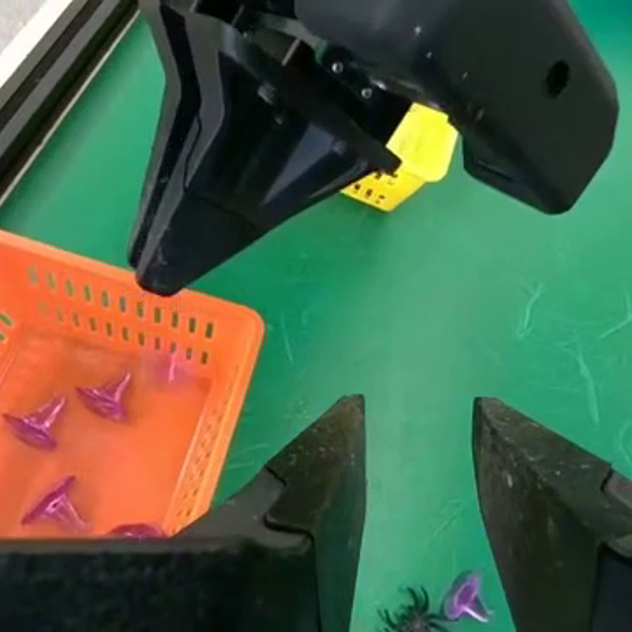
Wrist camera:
<question>Give the fingertip-relative position of the purple trinket at (460, 603), gripper frame. Use cm. Leave out the unit. Count right and down and forward as positive.</question>
<answer>(3.1, 15.3, 10.2)</answer>
<question>So is the orange basket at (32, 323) left of the fingers, or right of them?</question>
<answer>left</answer>
<question>Ignoring left-right and up-down, how far ahead of the fingers along the tool axis is the orange basket? Use cm. Leave out the unit.</question>
<answer>13.1</answer>
